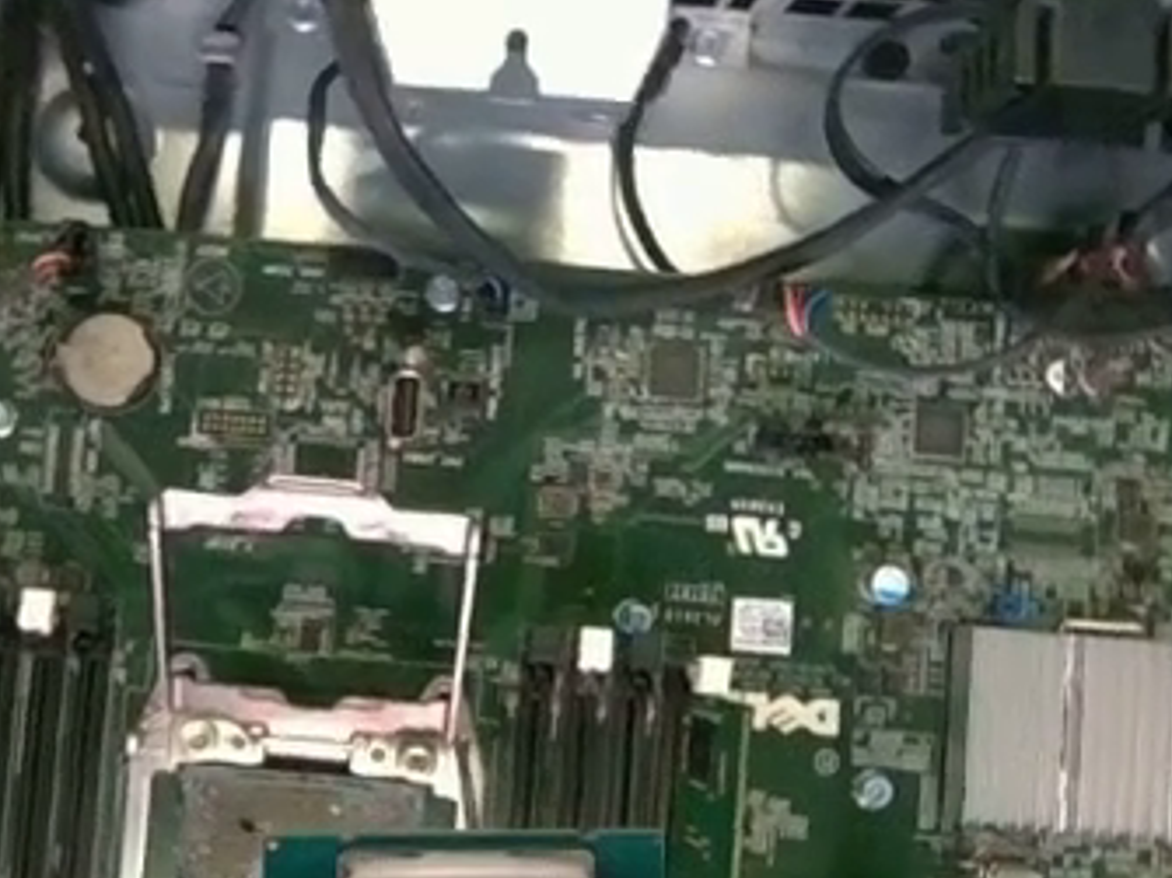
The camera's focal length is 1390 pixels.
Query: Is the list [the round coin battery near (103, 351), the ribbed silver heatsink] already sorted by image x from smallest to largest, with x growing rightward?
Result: yes
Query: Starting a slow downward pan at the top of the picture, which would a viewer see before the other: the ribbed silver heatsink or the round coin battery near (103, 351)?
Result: the round coin battery
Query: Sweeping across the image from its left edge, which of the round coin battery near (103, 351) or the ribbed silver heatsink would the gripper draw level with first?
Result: the round coin battery
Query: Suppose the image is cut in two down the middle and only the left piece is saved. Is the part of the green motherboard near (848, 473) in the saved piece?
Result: no
